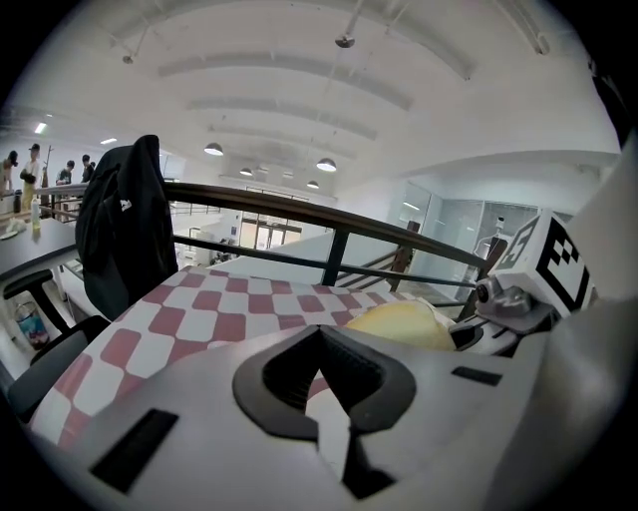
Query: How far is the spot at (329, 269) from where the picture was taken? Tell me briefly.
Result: Looking through the camera, the spot at (329, 269) is about 0.642 m away.
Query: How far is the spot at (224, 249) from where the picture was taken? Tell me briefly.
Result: Looking through the camera, the spot at (224, 249) is about 0.568 m away.
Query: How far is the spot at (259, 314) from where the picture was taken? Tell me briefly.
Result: Looking through the camera, the spot at (259, 314) is about 0.327 m away.
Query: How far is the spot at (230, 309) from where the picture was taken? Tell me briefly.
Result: Looking through the camera, the spot at (230, 309) is about 0.313 m away.
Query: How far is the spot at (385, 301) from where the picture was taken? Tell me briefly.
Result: Looking through the camera, the spot at (385, 301) is about 0.528 m away.
